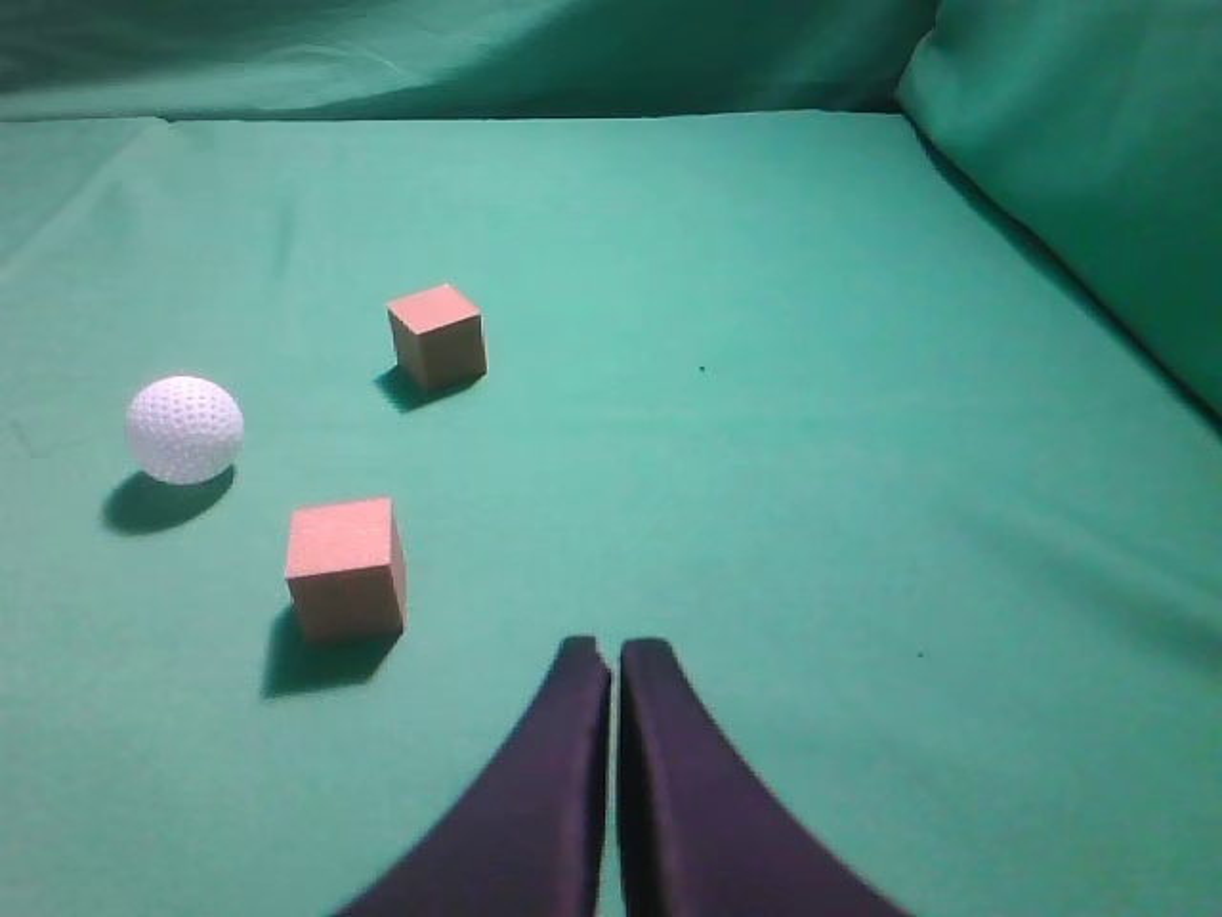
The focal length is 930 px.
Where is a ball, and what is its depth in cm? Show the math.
Pixel: (184, 421)
Edges: (185, 377), (185, 484)
Span in the image = 484 - 377 = 107 px
Real span ~ 3.8 cm
Distance from the camera = focal length * real span / span in the image = 930 * 3.8 / 107 = 33.0 cm
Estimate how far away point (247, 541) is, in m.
0.328
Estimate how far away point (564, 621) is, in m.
0.295
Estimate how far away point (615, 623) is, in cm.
29.4
